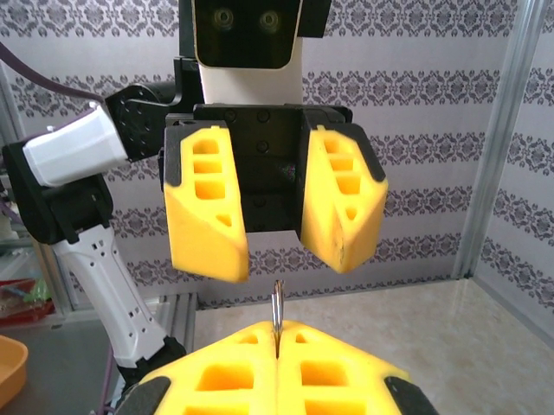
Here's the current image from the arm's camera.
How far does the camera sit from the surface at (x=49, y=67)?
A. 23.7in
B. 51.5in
A. 23.7in

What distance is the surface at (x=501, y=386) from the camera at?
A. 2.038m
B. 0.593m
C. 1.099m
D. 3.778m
B. 0.593m

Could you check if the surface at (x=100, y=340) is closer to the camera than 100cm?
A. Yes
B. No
A. Yes

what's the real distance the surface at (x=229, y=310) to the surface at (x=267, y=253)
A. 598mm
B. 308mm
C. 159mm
C. 159mm

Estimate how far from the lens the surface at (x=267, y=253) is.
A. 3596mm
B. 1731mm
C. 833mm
C. 833mm

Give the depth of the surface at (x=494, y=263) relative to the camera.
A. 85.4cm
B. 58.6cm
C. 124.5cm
A. 85.4cm

